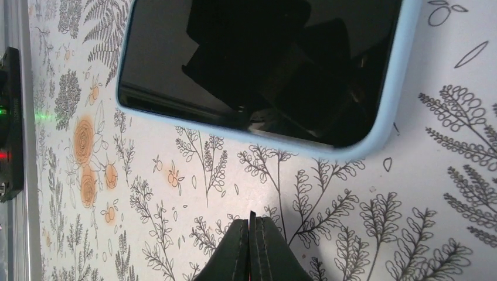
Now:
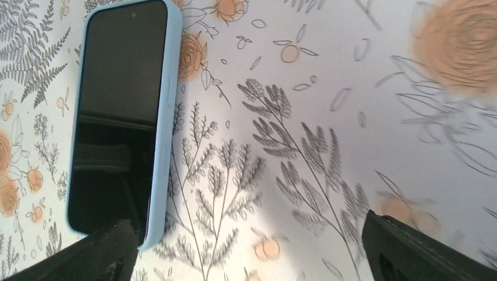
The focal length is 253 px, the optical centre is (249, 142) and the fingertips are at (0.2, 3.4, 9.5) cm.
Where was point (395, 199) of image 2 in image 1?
out of view
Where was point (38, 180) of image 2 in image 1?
[113, 178]
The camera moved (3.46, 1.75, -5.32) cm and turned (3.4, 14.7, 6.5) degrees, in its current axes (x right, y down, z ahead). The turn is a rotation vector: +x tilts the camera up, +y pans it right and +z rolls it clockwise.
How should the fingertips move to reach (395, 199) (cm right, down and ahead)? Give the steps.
Same point in image 1: out of view, so can't triangulate
Estimated depth ≈ 10.8 cm
Right of the camera = (x - centre x) · depth / focal length = (395 - 249) · 10.8 / 253 = 6.2 cm
Down from the camera = (y - centre y) · depth / focal length = (199 - 142) · 10.8 / 253 = 2.4 cm
Offset = (right, down, depth) - fingertips = (6.2, 2.4, 10.8) - (0.2, 3.4, 9.5) = (6.0, -1.0, 1.3) cm
If I closed now, would that point be between the fingertips? no
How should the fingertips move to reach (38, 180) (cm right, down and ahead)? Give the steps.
Same point in image 1: (113, 178)
Lens distortion: small
Corrected for the turn = (113, 178) rotated by (-3.4, -14.7, -6.5) degrees = (18, 225)
Parallax in y = 225 - 180 = 45 px
Pixels from centre = 225 - 142 = 83 px
Depth = (focal length · move down - pixels from centre · move ahead) / parallax = (253 · 1.75 - 83 · (-5.32)) / 45 = (442.75 - (-441.56)) / 45 = 884.31 / 45 = 19.7 cm
Right of the camera ≈ -16.7 cm
Down from the camera ≈ 3.0 cm
Offset = (right, down, depth) - fingertips = (-16.7, 3.0, 19.7) - (0.2, 3.4, 9.5) = (-16.9, -0.4, 10.2) cm
If I closed now, would that point be between the fingertips? no
